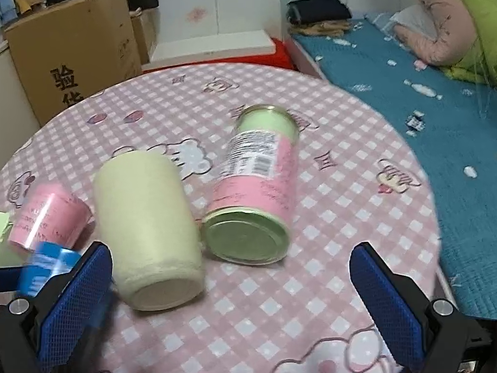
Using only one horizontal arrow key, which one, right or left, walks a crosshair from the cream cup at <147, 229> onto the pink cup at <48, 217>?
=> left
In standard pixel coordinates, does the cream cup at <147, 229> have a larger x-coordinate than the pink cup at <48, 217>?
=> yes
